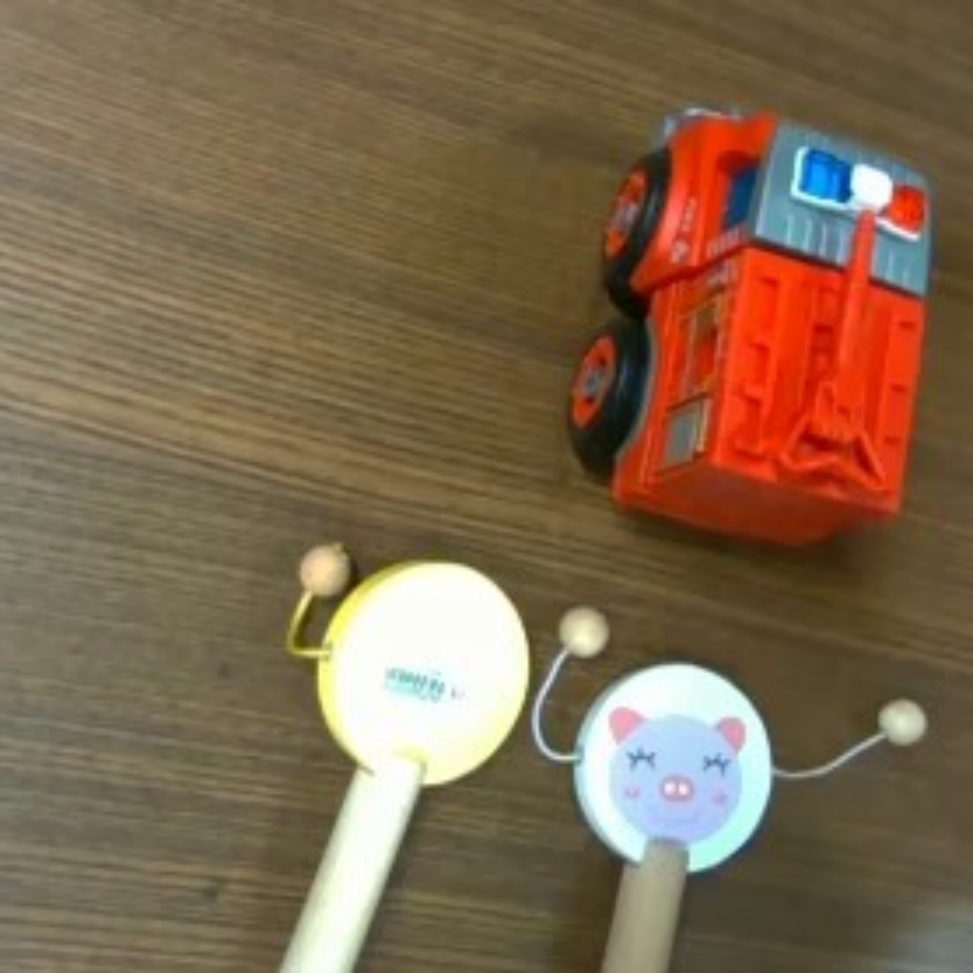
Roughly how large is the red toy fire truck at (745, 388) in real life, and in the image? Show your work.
True size ~ 8.7 cm
Endpoints: (722, 531), (790, 124)
Size in pixels = sqrt((790 - 722)**2 + (531 - 124)**2) = 413 px
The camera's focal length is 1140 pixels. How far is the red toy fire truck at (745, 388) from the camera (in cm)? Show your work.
Distance = focal length * true size / size in pixels = 1140 * 8.7 / 413 = 24.0 cm
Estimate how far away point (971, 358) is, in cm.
32.2
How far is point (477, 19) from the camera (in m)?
0.287
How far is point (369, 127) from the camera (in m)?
0.276
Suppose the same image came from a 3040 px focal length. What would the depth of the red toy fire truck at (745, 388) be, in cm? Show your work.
Distance = focal length * true size / size in pixels = 3040 * 8.7 / 413 = 64.0 cm
